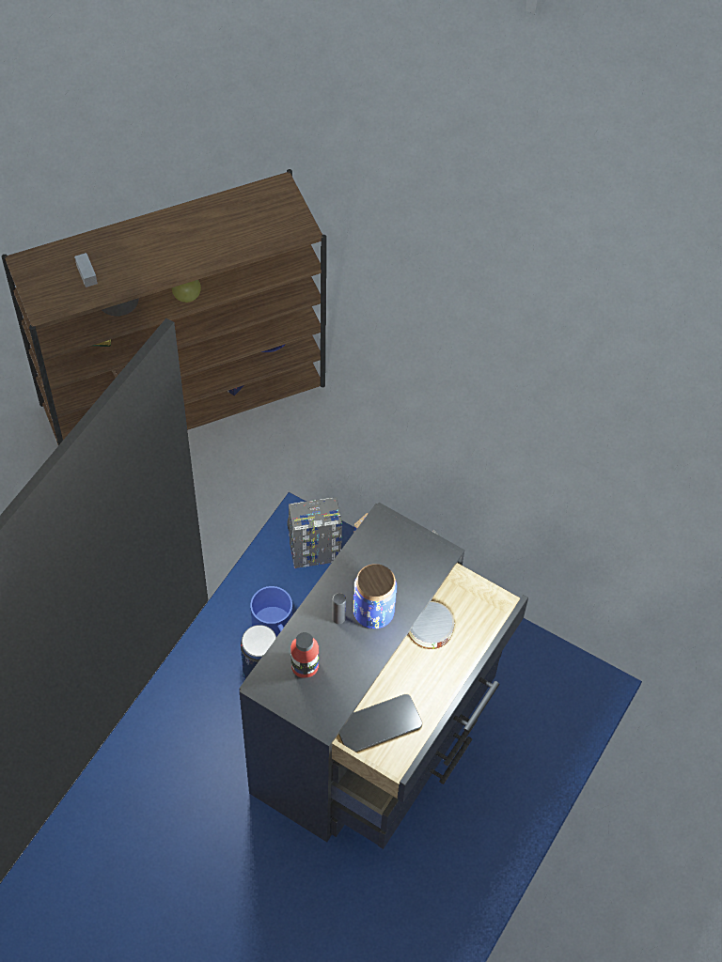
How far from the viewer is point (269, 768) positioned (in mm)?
3028

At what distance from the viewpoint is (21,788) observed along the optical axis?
3788mm

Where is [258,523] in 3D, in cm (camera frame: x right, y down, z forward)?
(-28.4, 11.9, 450.6)

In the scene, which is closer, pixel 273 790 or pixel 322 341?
pixel 273 790

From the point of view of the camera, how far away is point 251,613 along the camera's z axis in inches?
131.94

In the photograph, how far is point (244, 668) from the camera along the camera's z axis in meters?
3.295

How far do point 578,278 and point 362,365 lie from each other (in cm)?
74.9

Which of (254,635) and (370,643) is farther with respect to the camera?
(254,635)

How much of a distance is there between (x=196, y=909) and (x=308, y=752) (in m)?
0.489

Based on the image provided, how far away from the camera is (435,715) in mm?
2888

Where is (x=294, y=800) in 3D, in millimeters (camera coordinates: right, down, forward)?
(-127, 612, 3092)

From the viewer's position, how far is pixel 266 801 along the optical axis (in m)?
3.201

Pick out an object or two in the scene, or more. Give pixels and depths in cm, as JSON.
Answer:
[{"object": "phone", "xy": [381, 723], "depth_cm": 286.8}, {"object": "can", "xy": [432, 627], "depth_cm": 294.0}]

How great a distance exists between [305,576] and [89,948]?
0.892 meters

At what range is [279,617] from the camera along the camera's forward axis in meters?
3.426

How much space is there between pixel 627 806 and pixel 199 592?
1.237 m

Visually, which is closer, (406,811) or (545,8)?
(406,811)

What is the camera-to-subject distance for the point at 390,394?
474.5 cm
